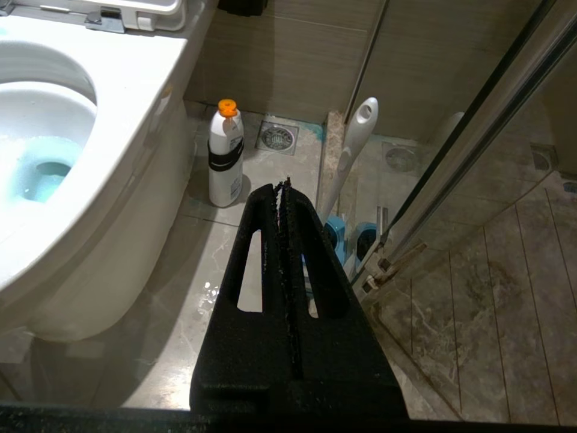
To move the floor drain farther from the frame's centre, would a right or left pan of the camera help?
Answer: Left.
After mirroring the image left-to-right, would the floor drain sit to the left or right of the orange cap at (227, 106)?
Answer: Left.
